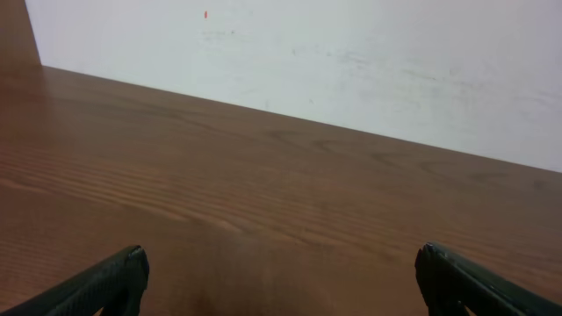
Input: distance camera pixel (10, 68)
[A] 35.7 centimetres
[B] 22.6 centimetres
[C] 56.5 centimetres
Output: C
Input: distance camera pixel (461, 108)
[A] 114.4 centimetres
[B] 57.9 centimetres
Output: B
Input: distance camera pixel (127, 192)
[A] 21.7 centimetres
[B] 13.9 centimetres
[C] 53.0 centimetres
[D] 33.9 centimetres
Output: D
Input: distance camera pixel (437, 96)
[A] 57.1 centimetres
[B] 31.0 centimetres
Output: A
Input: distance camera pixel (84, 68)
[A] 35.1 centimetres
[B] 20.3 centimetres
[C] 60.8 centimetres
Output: C
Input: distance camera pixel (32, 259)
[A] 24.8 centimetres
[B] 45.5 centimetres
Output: A
